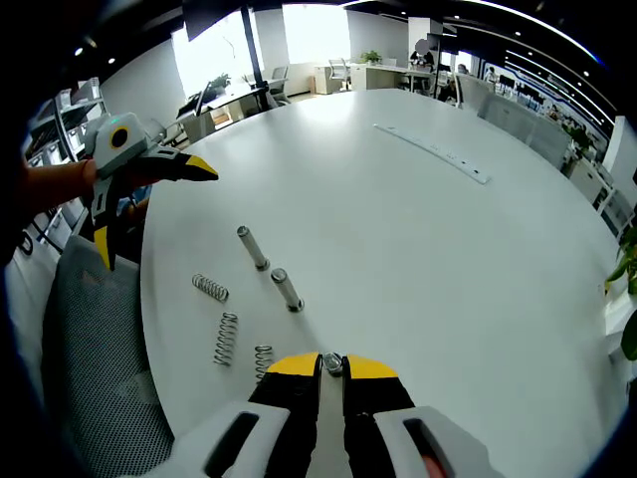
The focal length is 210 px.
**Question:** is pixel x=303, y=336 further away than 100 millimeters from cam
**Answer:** yes

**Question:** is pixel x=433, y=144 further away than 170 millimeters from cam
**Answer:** yes

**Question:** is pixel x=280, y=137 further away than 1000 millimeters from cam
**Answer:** no

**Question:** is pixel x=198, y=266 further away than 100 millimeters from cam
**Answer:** yes

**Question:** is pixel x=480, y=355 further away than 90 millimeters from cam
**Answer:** yes

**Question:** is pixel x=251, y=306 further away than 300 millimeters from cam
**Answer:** no

